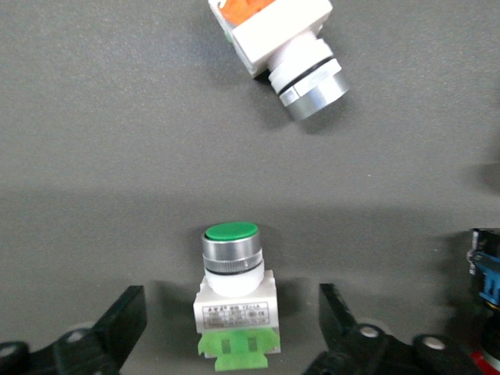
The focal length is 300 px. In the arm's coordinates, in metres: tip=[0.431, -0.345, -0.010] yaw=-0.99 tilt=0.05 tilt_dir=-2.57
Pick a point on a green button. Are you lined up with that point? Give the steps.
Green button: pixel (232, 300)
Spot straight below the gripper: (233, 305)
Error right in the picture: about 0.002 m
Error up in the picture: about 0.018 m
Picture right, in the arm's axes = (cos(yaw), sin(yaw)) = (cos(-0.99), sin(-0.99)) = (0.549, -0.836)
Picture up, in the arm's axes = (-sin(yaw), cos(yaw)) = (0.836, 0.549)
Move = error right * picture right + error up * picture up = 0.002 * (0.549, -0.836) + 0.018 * (0.836, 0.549) = (0.016, 0.008) m
Goal = tip + move = (0.431, -0.345) + (0.016, 0.008) = (0.447, -0.337) m
Length of the move = sqrt(0.016^2 + 0.008^2) = 0.018 m
Lined up (within 0.02 m)? 0.018 < 0.02, so yes
